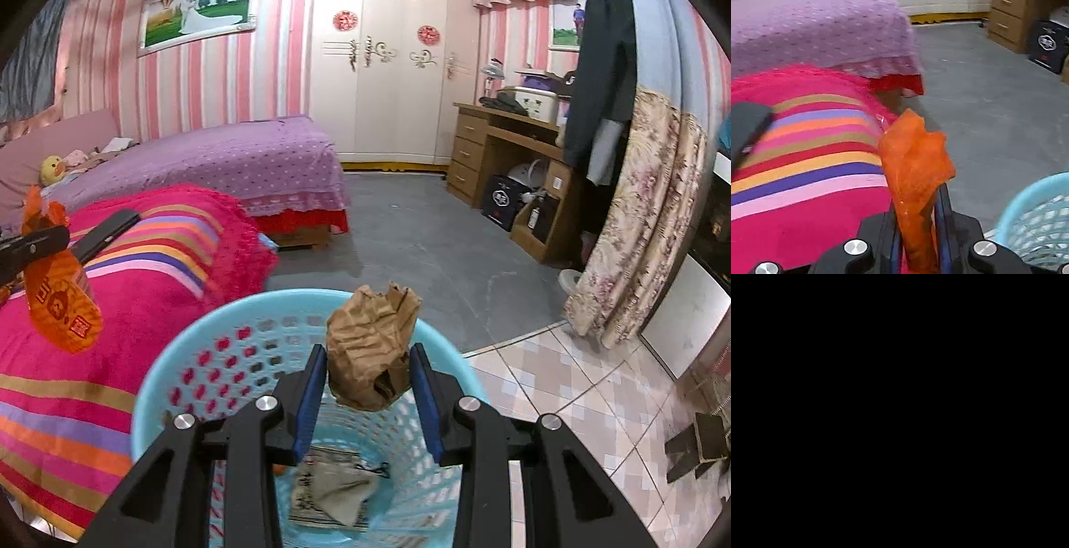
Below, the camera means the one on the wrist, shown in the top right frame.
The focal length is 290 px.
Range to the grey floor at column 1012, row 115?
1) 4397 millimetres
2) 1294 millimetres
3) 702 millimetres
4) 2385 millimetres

2)

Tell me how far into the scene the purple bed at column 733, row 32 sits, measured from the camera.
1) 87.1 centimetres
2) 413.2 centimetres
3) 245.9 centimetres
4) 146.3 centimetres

1)

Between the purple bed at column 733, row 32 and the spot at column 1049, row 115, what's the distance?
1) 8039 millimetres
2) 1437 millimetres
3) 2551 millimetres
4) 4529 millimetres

2)

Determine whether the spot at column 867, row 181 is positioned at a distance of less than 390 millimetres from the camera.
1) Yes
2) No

1)

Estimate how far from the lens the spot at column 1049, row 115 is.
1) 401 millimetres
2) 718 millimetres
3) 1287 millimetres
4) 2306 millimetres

3)

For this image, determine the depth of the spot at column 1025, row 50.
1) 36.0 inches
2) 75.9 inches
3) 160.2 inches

2)

